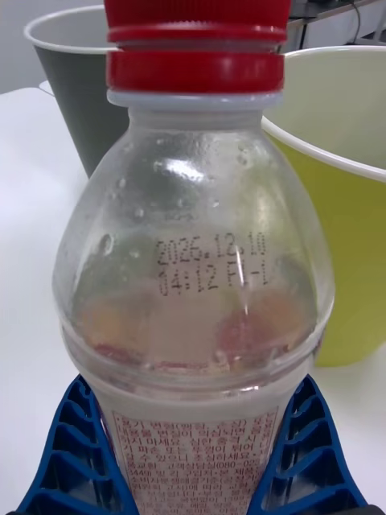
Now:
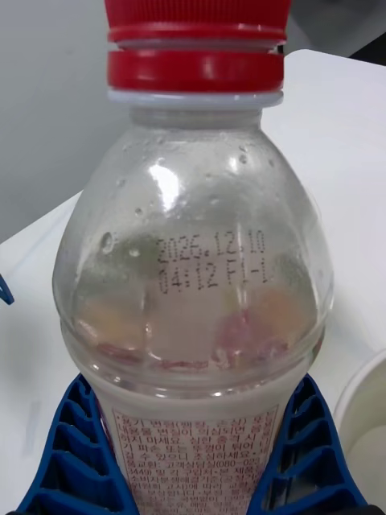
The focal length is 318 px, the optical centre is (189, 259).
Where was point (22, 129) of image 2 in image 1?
out of view
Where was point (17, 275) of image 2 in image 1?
out of view
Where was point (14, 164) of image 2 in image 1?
out of view
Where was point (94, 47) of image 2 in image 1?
out of view
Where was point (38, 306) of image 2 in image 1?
out of view
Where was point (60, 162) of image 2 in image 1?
out of view
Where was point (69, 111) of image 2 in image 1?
out of view
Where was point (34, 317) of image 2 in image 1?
out of view
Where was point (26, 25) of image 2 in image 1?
out of view
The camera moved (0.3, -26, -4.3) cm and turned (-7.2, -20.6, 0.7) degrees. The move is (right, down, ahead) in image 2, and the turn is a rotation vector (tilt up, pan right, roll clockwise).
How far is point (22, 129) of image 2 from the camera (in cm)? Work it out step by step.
Match in image 1: out of view, so can't triangulate
Depth by eye: about 144.0 cm
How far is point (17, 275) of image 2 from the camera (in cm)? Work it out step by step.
Match in image 1: out of view, so can't triangulate
Depth by eye: about 74.9 cm
